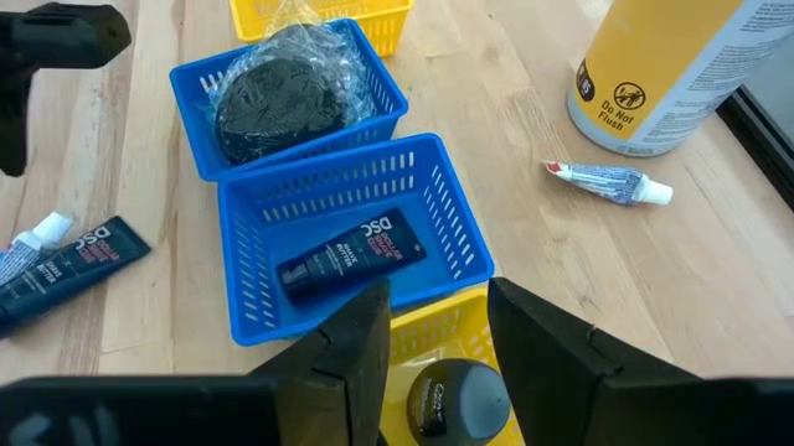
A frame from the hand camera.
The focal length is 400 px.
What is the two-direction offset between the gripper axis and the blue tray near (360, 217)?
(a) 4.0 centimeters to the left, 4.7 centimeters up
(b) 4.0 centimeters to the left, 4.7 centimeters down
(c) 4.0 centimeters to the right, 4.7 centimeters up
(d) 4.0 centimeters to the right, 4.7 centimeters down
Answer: b
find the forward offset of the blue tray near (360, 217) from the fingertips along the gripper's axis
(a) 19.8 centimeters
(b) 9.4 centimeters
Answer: a
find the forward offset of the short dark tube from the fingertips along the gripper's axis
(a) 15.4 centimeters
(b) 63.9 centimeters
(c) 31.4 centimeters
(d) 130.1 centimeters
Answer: a
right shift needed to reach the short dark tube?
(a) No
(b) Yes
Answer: a
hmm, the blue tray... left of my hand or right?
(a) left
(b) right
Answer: a
